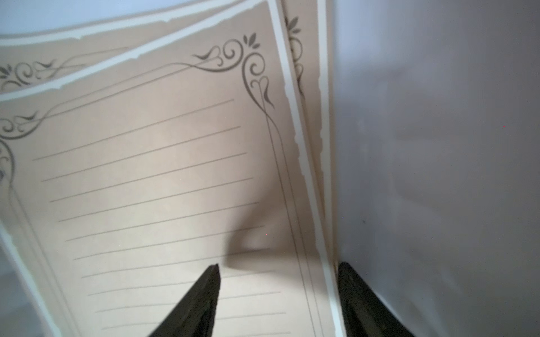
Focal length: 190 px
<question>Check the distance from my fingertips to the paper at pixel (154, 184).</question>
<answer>3.0 inches.</answer>
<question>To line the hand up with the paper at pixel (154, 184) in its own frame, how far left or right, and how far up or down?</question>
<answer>Left: 2.5 inches, then up: 1.4 inches.</answer>
